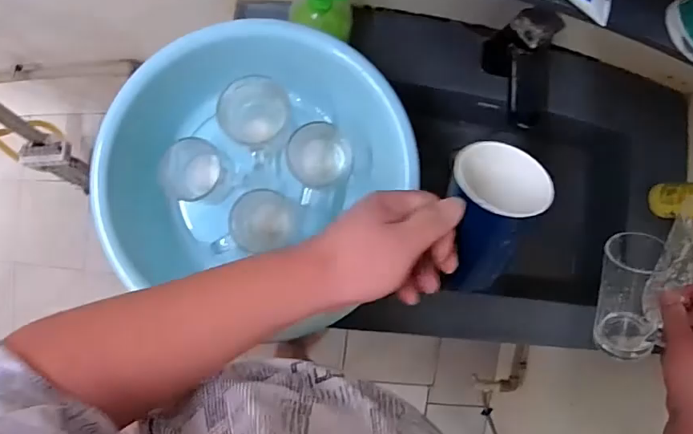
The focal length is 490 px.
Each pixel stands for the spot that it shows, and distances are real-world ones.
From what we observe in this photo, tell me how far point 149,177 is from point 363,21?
39.0 centimetres

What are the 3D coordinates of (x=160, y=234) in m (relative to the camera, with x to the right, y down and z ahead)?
(-0.238, 0.018, 0.604)

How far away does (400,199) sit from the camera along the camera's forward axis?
1.216 feet

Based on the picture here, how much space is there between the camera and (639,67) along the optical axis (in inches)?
27.48

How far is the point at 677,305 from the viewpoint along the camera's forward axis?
1.272ft

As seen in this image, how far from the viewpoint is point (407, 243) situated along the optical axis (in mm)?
350

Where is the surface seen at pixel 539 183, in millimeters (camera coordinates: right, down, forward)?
(161, -31, 390)

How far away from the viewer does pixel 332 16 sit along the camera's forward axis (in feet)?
2.023

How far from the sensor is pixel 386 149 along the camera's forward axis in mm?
610

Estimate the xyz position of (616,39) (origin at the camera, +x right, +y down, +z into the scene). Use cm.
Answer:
(42.8, -30.0, 66.9)

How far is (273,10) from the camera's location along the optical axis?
26.48 inches

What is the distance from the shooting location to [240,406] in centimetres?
31.8

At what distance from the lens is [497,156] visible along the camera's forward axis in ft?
1.328
